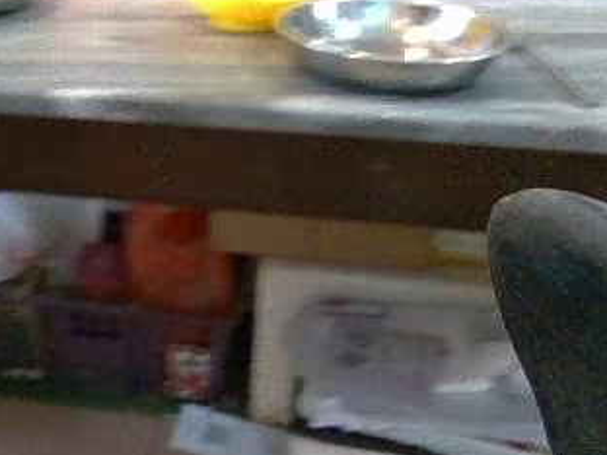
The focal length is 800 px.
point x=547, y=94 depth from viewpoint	0.53m
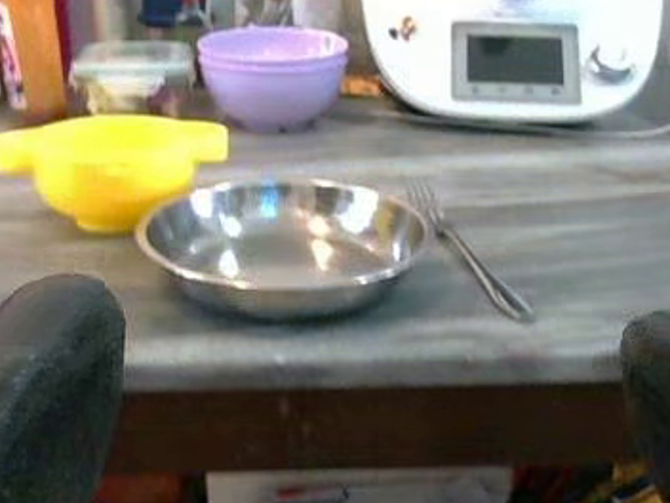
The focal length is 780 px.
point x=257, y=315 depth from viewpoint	0.37m
